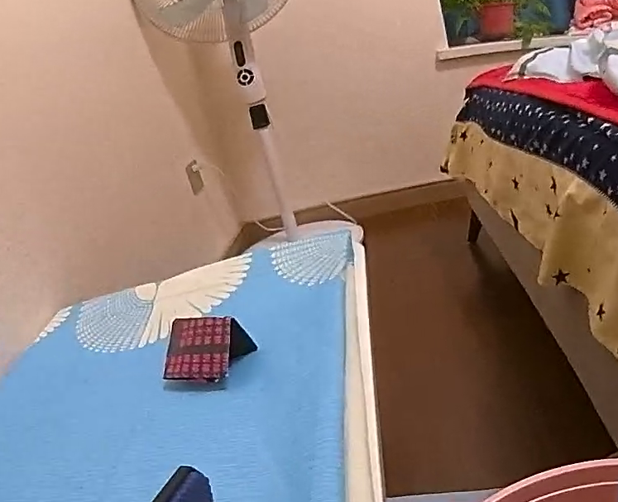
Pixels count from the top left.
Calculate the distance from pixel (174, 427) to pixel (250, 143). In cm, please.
133.3 centimetres
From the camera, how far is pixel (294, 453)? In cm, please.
30.5 centimetres
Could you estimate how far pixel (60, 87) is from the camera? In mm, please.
816 millimetres
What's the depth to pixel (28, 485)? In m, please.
0.357 metres
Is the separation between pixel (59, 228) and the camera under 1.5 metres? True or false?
True
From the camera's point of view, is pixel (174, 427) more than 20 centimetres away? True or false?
True
